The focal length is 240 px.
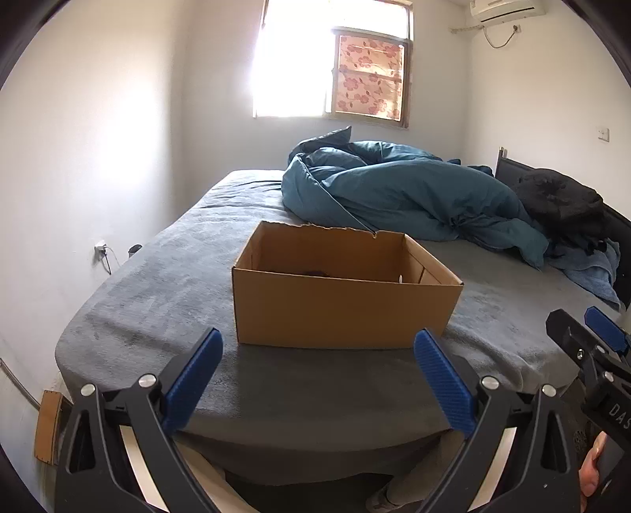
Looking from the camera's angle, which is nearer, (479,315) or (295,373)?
(295,373)

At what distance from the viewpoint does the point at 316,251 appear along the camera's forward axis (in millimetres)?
483

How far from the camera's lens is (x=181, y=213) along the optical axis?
6.539 ft

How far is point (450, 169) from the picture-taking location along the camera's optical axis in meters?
0.710

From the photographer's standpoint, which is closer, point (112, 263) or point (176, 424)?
point (176, 424)

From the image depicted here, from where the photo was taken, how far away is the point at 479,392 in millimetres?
64

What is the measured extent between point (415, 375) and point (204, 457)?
0.941 feet

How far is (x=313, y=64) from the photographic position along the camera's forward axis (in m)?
1.597

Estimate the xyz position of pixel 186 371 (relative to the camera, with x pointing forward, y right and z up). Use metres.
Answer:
(0.077, -0.049, -0.040)

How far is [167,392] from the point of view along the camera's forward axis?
0.211ft

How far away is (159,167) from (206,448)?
1.999 metres

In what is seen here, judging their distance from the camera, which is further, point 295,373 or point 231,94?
point 231,94

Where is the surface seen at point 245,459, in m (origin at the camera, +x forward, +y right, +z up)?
(0.197, -0.077, -0.214)

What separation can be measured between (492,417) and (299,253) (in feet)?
1.471

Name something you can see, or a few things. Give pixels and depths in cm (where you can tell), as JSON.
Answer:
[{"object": "open brown cardboard box", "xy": [342, 311], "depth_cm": 28.6}, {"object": "blue towel", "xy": [590, 272]}, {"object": "socket", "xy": [99, 249]}, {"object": "rumpled teal duvet", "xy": [403, 198], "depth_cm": 74.3}]

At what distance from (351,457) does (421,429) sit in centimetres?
9.3

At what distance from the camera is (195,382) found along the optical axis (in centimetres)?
8.1

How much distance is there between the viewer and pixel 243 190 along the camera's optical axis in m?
1.061
